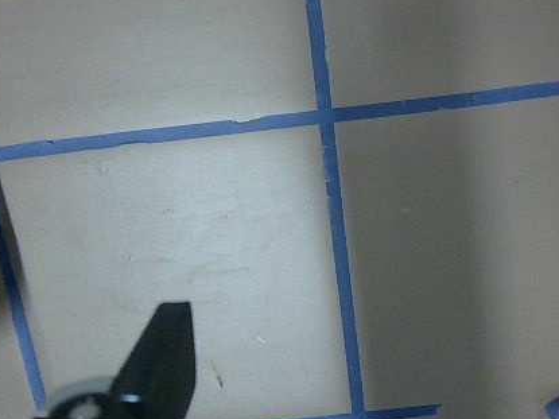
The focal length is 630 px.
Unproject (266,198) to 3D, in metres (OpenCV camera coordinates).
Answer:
(-0.009, -0.008, 0.442)

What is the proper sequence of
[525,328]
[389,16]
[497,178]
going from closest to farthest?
[389,16] < [497,178] < [525,328]

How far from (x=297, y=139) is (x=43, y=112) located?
170 mm

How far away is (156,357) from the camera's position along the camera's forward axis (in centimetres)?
12.3

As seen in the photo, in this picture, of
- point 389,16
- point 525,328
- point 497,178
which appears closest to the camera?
point 389,16

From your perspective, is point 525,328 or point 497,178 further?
point 525,328

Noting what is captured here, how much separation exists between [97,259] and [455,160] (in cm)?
26.1

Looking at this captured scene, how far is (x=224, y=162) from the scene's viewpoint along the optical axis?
43.6 centimetres

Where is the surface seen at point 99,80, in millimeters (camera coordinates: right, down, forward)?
(-119, -86, 424)

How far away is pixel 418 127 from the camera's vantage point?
0.420 metres

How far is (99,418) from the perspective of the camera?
10.3 cm

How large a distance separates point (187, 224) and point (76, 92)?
0.116 m

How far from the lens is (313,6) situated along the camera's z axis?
40.0 cm

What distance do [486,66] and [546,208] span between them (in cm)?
11.0

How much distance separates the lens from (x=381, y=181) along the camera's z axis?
0.433 meters

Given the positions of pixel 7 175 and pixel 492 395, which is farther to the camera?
pixel 492 395

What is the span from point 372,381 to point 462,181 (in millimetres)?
168

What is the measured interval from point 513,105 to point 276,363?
253 millimetres

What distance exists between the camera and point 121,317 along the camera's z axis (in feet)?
1.564

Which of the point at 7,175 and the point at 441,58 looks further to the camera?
the point at 7,175

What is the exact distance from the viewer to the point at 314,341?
1.554ft

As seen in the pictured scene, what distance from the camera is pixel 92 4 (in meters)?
0.409

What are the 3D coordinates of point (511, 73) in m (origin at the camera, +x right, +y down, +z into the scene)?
(0.154, -0.090, 0.404)
